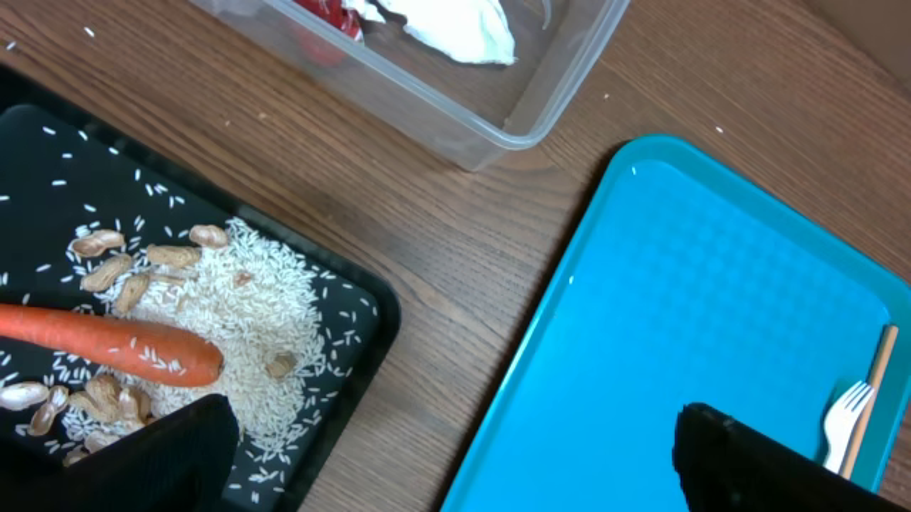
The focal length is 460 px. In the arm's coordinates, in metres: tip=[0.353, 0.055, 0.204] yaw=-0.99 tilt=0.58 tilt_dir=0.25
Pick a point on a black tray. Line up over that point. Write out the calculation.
Black tray: pixel (33, 108)
Going straight down, the gripper lands at: (386, 338)
Error right in the image ≈ -0.209 m
Error up in the image ≈ 0.134 m
Image right, in the arm's axes = (cos(yaw), sin(yaw)) = (cos(-0.99), sin(-0.99)) = (0.549, -0.836)
Image up, in the arm's axes = (-sin(yaw), cos(yaw)) = (0.836, 0.549)
Move = error right · image right + error up · image up = -0.209 · (0.549, -0.836) + 0.134 · (0.836, 0.549) = (-0.003, 0.248) m
New position = tip + move = (0.353, 0.055) + (-0.003, 0.248) = (0.350, 0.303) m
Distance to move = √((-0.003)² + 0.248²) = 0.248 m
Lined up to begin with (within 0.02 m)? 0.248 ≥ 0.02, so no
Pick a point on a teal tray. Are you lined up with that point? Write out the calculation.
Teal tray: pixel (716, 306)
Going straight down, the gripper lands at: (386, 338)
Error right in the image ≈ 0.249 m
Error up in the image ≈ 0.022 m
Image right, in the arm's axes = (cos(yaw), sin(yaw)) = (cos(-0.99), sin(-0.99)) = (0.549, -0.836)
Image up, in the arm's axes = (-sin(yaw), cos(yaw)) = (0.836, 0.549)
Move = error right · image right + error up · image up = 0.249 · (0.549, -0.836) + 0.022 · (0.836, 0.549) = (0.155, -0.196) m
New position = tip + move = (0.353, 0.055) + (0.155, -0.196) = (0.508, -0.141) m
Distance to move = √(0.155² + (-0.196)²) = 0.250 m
Lined up (within 0.02 m)? 0.250 ≥ 0.02, so no
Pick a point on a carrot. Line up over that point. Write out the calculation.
Carrot: pixel (116, 342)
Going straight down, the gripper lands at: (386, 338)
Error right in the image ≈ -0.148 m
Error up in the image ≈ -0.001 m
Image right, in the arm's axes = (cos(yaw), sin(yaw)) = (cos(-0.99), sin(-0.99)) = (0.549, -0.836)
Image up, in the arm's axes = (-sin(yaw), cos(yaw)) = (0.836, 0.549)
Move = error right · image right + error up · image up = -0.148 · (0.549, -0.836) + (-0.001) · (0.836, 0.549) = (-0.082, 0.123) m
New position = tip + move = (0.353, 0.055) + (-0.082, 0.123) = (0.271, 0.178) m
Distance to move = √((-0.082)² + 0.123²) = 0.148 m
Lined up to begin with (within 0.02 m)? 0.148 ≥ 0.02, so no
